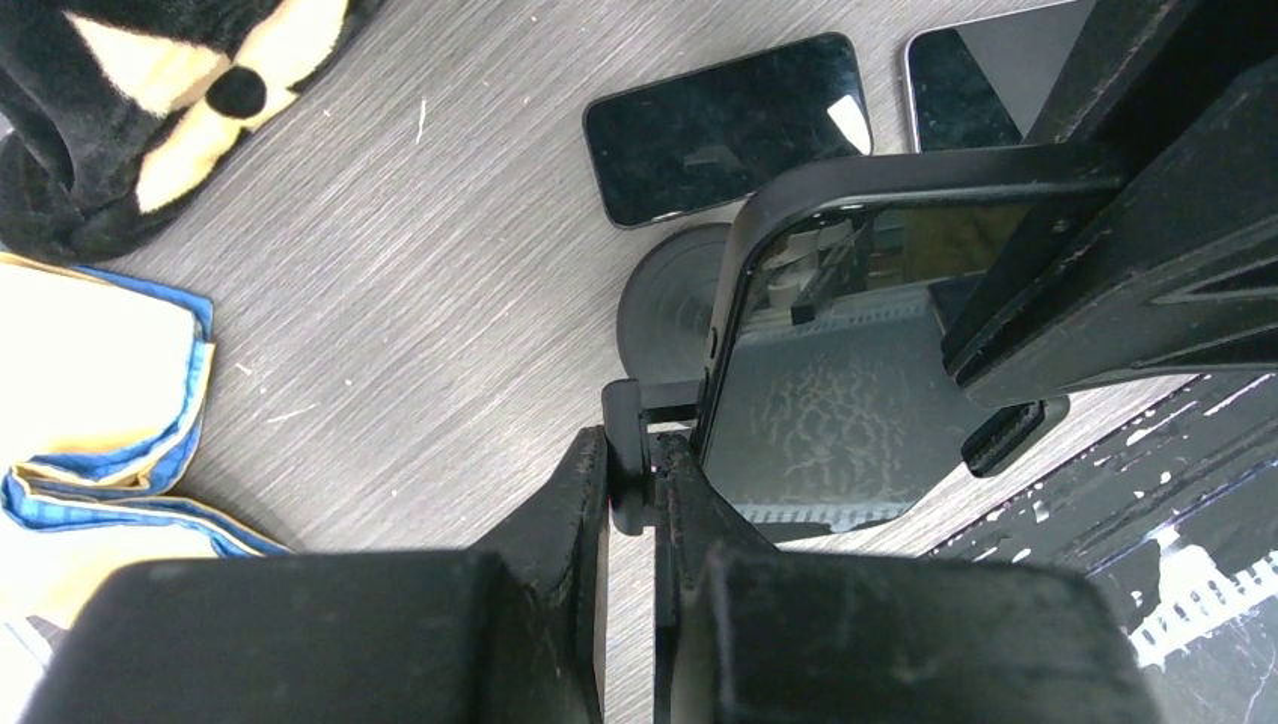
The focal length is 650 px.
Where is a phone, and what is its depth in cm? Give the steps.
Position in the image: (694, 136)
Edge pixels: (595, 170), (863, 93)
Apparent size = √((863 - 595)² + (170 - 93)²) = 279 px
Real size ≈ 14.7 cm
Distance from the camera = focal length · real size / apparent size = 650 · 14.7 / 279 = 34.2 cm
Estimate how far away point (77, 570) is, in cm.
37.0
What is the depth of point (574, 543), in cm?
8.2
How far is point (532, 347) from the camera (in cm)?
38.1
